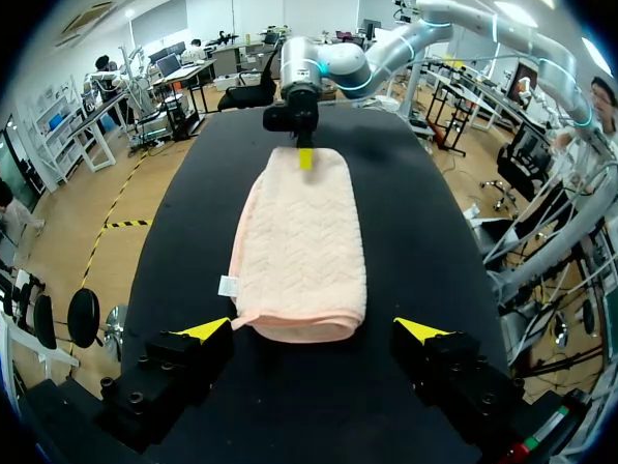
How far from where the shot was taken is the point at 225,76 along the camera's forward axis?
2466mm

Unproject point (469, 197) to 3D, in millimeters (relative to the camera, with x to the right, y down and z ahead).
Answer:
(1398, -314, 1526)

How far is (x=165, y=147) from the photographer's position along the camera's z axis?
1677 mm

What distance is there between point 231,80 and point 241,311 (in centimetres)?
324.9

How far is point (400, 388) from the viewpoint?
225 millimetres

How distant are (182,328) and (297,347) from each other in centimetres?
17.3

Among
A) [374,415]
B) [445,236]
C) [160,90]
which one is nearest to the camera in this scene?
[374,415]

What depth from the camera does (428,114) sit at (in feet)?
7.24

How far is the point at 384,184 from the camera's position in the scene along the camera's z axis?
44.4 cm

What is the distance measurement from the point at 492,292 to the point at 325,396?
0.36m

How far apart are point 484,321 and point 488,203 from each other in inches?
73.70

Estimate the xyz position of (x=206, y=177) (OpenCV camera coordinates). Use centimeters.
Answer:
(-22.9, -12.3, 44.4)

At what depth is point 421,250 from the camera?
13.94 inches

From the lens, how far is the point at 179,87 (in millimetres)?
2678

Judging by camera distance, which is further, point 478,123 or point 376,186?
point 478,123

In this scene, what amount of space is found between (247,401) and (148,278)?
0.857 feet

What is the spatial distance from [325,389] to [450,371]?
0.24m

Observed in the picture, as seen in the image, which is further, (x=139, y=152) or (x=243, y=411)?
(x=139, y=152)

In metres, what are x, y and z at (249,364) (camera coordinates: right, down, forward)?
(-0.078, 0.174, 0.245)

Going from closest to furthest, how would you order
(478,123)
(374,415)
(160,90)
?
(374,415) → (160,90) → (478,123)

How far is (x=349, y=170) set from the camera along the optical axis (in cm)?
46.4

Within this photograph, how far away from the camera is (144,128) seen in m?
1.58

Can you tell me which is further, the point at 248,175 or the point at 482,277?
the point at 248,175
